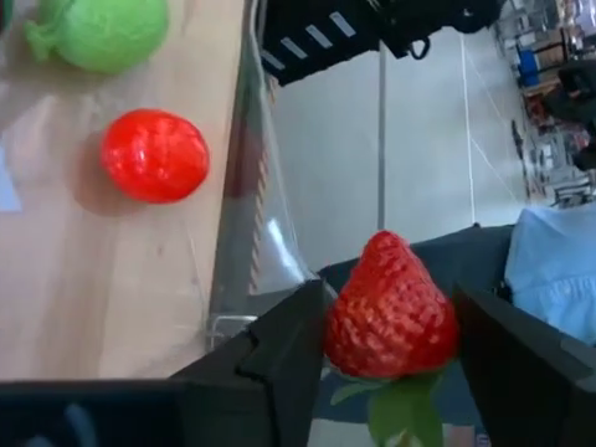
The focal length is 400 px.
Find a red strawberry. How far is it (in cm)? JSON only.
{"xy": [392, 324], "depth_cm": 9.1}
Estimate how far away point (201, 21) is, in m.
0.306
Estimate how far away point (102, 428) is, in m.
0.036
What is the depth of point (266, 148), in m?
0.347
